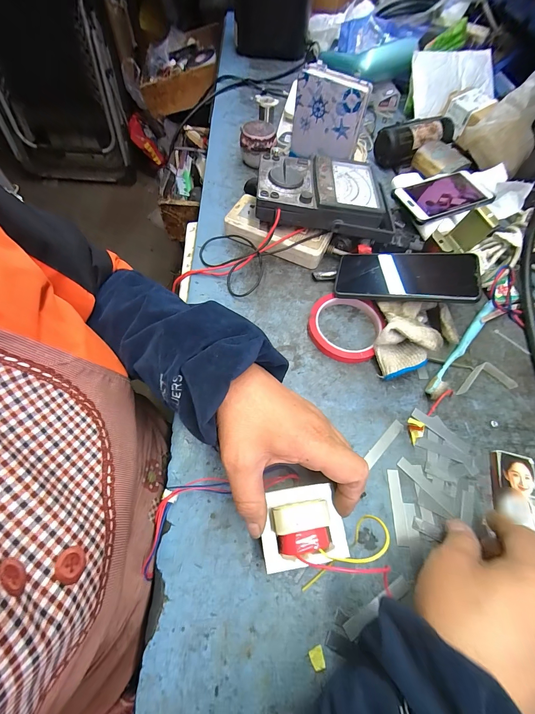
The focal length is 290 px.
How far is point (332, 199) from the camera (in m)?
0.385
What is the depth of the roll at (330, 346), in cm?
37.2
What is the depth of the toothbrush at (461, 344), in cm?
36.3
